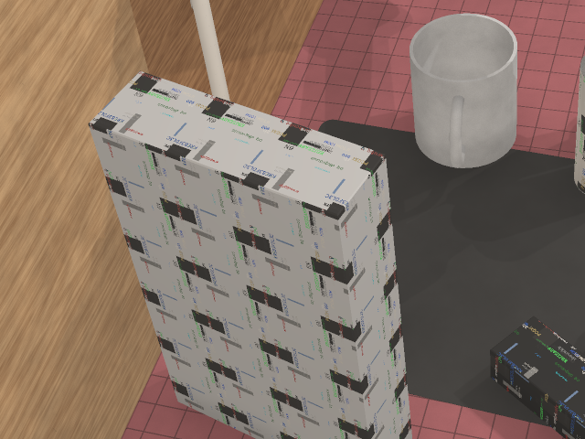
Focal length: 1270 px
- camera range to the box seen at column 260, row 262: 30.7 inches
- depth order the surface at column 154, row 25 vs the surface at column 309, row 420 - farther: The surface at column 154, row 25
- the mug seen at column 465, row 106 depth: 42.3 inches
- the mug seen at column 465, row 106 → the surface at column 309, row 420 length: 12.9 inches
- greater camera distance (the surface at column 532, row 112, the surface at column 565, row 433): The surface at column 532, row 112
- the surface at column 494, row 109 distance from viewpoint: 42.7 inches
